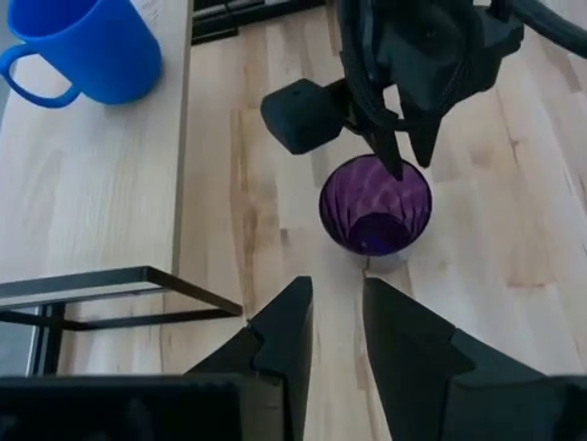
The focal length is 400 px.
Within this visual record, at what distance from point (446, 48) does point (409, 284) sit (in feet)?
0.821

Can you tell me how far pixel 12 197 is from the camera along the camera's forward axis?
1.193 ft

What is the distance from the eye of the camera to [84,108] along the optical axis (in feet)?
1.249

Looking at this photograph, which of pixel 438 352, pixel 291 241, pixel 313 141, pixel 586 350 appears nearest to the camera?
pixel 438 352

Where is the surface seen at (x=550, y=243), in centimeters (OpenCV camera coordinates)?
(25.3, 2.2, 38.1)

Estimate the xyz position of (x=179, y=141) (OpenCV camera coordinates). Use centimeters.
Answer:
(-9.8, -6.7, 34.2)

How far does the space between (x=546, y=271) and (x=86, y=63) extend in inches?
17.59

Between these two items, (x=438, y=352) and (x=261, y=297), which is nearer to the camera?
(x=438, y=352)

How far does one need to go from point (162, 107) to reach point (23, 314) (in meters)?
0.246

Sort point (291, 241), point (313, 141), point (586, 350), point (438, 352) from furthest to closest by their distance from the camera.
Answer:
1. point (291, 241)
2. point (586, 350)
3. point (313, 141)
4. point (438, 352)

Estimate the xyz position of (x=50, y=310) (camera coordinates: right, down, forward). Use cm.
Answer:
(-28.2, 10.5, 46.2)

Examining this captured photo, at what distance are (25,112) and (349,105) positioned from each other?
13.12 inches

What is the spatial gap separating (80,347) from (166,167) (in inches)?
10.52

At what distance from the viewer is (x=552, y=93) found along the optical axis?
437 mm

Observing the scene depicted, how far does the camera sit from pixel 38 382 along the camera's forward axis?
0.115ft

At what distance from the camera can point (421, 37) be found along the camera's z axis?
216mm

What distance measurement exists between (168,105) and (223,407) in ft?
1.182

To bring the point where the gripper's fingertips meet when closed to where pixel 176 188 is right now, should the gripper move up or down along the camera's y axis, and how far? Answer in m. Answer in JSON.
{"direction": "up", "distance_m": 0.047}

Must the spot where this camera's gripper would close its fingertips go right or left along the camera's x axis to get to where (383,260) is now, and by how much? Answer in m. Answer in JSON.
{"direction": "right", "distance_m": 0.081}

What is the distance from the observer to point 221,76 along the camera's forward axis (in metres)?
0.556

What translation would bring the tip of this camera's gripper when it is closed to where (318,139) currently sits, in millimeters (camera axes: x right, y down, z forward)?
(4, -73, 148)

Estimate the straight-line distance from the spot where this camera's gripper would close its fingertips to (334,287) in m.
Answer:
0.311

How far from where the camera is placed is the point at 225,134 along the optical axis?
52.0 cm

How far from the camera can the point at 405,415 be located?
73mm

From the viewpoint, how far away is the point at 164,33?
1.287 feet

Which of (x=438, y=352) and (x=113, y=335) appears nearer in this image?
(x=438, y=352)

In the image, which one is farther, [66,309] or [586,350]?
[66,309]
